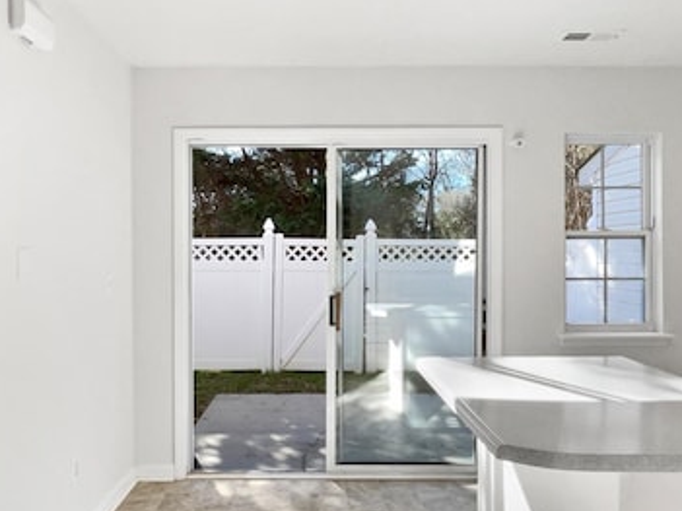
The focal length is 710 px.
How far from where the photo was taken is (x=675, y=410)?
1831 mm

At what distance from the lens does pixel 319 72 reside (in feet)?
14.1

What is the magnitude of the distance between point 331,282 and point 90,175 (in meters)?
1.49

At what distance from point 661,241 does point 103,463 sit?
11.1ft

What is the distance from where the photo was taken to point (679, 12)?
3.35 meters

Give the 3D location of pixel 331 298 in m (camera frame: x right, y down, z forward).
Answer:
(-0.05, 0.27, 4.32)

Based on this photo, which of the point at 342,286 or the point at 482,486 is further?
the point at 342,286

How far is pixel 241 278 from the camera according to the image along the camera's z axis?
334 inches

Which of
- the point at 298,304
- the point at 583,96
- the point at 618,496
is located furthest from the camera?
the point at 298,304

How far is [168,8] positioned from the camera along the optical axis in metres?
3.42

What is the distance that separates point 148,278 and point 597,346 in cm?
271

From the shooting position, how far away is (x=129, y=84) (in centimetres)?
431

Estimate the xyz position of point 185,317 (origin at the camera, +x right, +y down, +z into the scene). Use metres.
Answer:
(-0.93, 0.39, 4.30)

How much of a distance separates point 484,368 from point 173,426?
2.24 m

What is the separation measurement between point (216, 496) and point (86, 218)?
1.69m

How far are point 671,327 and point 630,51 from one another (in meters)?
1.59

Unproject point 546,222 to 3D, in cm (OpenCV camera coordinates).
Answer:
(123, -19, 418)

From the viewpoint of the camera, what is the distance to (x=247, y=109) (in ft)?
14.2

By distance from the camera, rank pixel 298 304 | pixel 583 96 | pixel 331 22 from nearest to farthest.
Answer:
pixel 331 22
pixel 583 96
pixel 298 304

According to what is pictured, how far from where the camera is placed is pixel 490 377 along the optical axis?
8.09ft

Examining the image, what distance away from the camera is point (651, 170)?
4269mm

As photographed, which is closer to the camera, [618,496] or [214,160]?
[618,496]
